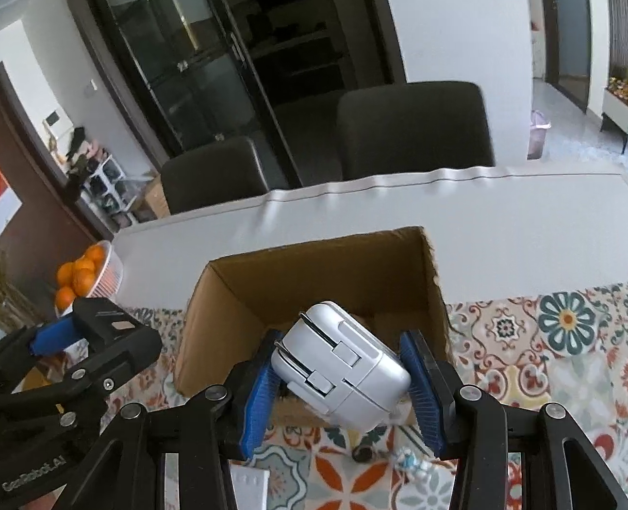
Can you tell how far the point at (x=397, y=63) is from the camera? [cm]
105.0 cm

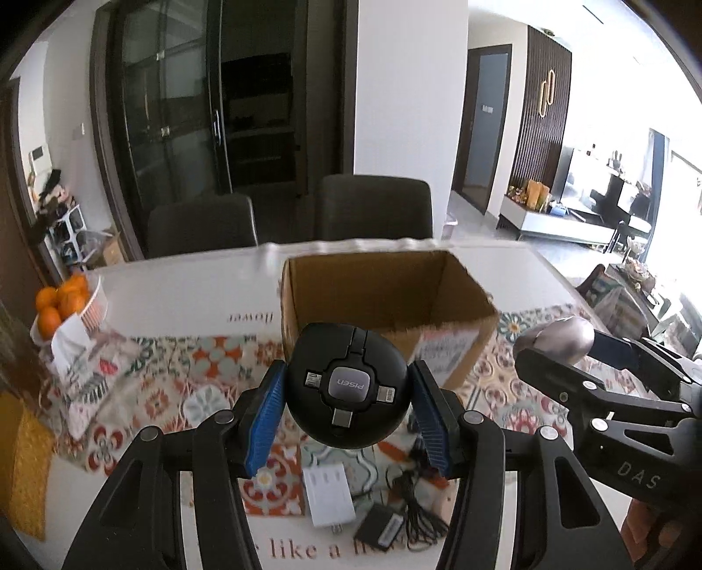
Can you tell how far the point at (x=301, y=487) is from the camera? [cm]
26.3 cm

